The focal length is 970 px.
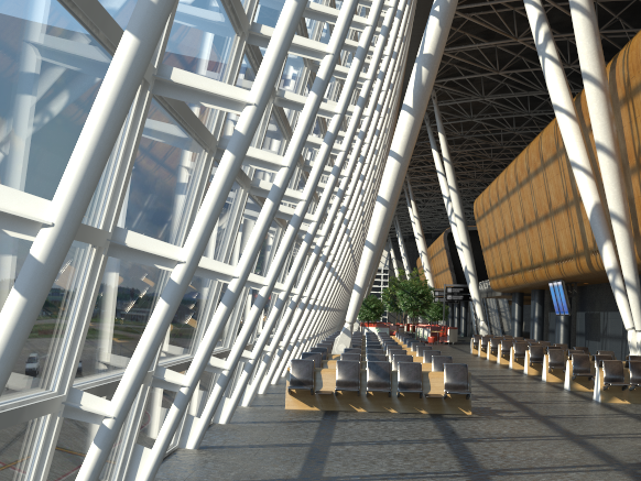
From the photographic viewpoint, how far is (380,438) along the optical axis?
43.1ft

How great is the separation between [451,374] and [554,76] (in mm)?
13055

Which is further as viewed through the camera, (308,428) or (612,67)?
(612,67)

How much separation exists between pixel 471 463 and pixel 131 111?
6.43 meters

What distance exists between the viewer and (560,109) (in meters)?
26.9

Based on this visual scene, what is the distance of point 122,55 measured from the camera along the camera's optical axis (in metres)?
3.74

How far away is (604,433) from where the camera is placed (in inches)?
567

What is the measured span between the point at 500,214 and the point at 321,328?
41.8ft

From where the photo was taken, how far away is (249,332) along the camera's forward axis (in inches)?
463

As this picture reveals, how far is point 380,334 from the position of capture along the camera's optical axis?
40885 millimetres

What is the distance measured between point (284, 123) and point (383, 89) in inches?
276

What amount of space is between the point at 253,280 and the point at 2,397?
6496 mm

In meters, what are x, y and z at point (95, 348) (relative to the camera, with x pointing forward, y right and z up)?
(7.11, -1.66, -0.80)

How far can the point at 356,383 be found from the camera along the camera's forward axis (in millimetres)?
16803

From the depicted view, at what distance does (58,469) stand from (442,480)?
14.4 feet

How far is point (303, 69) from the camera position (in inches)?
570

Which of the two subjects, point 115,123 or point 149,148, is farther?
point 149,148

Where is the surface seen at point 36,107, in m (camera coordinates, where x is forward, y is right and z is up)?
(4.89, -1.40, 0.65)

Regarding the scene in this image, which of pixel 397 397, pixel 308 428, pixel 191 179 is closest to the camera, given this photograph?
pixel 191 179

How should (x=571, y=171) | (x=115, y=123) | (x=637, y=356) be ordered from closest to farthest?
(x=115, y=123) → (x=637, y=356) → (x=571, y=171)

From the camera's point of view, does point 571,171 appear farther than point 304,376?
Yes

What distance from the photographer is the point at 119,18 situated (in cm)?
578

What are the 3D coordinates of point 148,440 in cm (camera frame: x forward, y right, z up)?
(1014, -182, -212)
